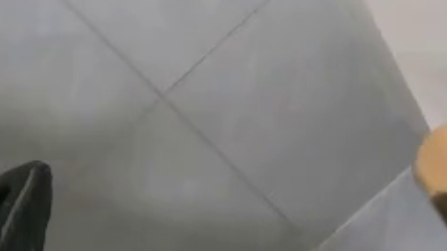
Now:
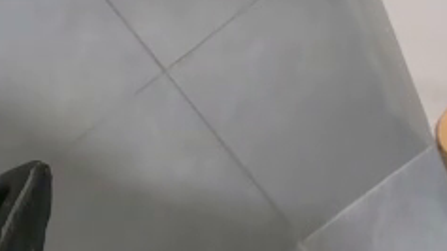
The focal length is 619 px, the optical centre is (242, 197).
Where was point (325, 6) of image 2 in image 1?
[316, 18]
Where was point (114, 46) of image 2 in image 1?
[108, 76]
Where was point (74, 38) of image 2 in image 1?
[68, 73]
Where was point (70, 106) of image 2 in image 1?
[70, 139]
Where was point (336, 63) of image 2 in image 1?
[332, 72]
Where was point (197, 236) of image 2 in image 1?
out of view
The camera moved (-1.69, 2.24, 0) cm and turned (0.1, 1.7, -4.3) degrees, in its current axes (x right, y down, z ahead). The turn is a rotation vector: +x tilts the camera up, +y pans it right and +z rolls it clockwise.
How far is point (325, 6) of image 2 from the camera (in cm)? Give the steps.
Same point in image 1: (316, 18)
Lens distortion: small
With the camera's turn undone = (316, 18) rotated by (-0.1, -1.7, 4.3) degrees = (311, 25)
Parallax in y = 25 - 6 = 19 px
Pixels from centre = 25 - 197 = -172 px
Depth = (focal length × move down - pixels from centre × move ahead) / parallax = (619 × 2.24 - (-172) × 0) / 19 = (1386.56 - 0) / 19 = 1386.56 / 19 = 73.0 cm
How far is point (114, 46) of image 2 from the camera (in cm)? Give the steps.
Same point in image 1: (108, 76)
Lens distortion: small
With the camera's turn undone = (108, 76) rotated by (-0.1, -1.7, 4.3) degrees = (98, 66)
Parallax in y = 66 - 46 = 20 px
Pixels from centre = 66 - 197 = -131 px
Depth = (focal length × move down - pixels from centre × move ahead) / parallax = (619 × 2.24 - (-131) × 0) / 20 = (1386.56 - 0) / 20 = 1386.56 / 20 = 69.3 cm
